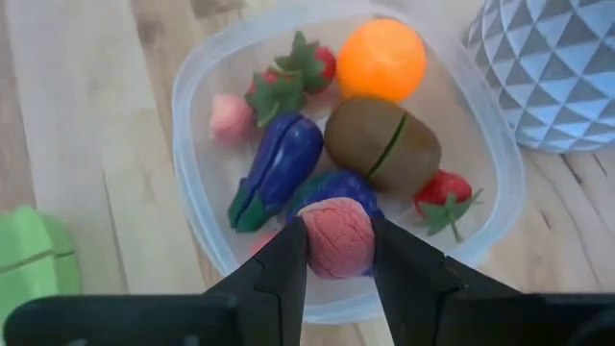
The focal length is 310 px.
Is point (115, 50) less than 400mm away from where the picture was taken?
Yes.
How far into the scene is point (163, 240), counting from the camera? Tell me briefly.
It's about 194mm away.
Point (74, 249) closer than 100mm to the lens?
No.
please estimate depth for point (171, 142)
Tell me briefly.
About 210mm from the camera.
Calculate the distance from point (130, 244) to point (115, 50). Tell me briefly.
Approximately 141mm.
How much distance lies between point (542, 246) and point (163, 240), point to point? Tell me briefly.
My estimate is 242mm.
